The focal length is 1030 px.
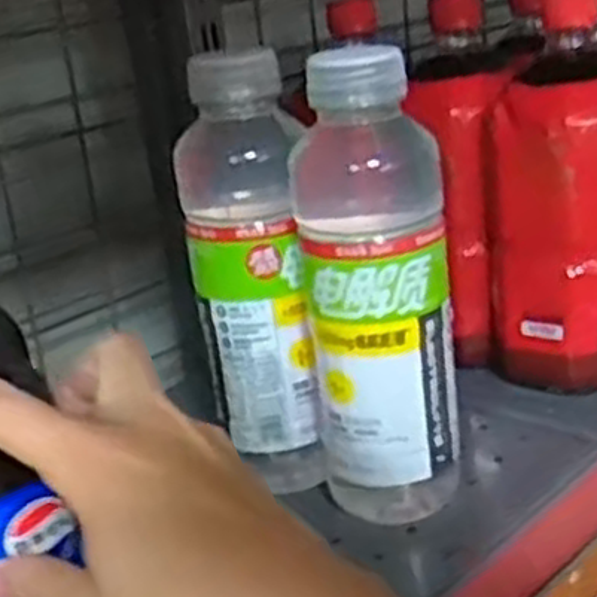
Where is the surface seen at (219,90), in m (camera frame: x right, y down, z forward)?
(-0.034, -0.091, 0.465)

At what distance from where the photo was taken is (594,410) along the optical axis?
60.6cm

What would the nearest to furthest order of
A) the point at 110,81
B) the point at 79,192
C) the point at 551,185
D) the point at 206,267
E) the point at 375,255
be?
the point at 375,255
the point at 206,267
the point at 551,185
the point at 79,192
the point at 110,81

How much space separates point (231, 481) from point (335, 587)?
0.152ft

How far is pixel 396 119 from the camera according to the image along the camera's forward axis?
1.427ft

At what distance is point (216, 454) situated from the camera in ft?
1.075

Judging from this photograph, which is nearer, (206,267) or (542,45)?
(206,267)

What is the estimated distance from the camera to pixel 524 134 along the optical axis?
0.534 metres

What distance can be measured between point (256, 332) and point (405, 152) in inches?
4.22

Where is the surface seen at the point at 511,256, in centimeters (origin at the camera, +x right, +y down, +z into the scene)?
(11.7, -2.3, 56.1)

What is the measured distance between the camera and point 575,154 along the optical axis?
0.523 metres

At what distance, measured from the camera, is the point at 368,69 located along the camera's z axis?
41.6 cm

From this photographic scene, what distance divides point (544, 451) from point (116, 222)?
34.1cm

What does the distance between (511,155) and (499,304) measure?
0.092 metres

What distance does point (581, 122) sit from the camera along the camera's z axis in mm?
525

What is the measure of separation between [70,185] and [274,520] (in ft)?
1.140

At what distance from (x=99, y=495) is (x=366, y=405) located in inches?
6.34

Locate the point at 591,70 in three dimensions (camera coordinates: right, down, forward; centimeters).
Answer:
(15.5, -12.0, 54.2)

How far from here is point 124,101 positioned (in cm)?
69.6

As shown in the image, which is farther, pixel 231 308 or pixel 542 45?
pixel 542 45

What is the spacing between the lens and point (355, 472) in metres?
0.463

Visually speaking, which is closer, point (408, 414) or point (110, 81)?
point (408, 414)

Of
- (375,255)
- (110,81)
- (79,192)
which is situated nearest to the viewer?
(375,255)
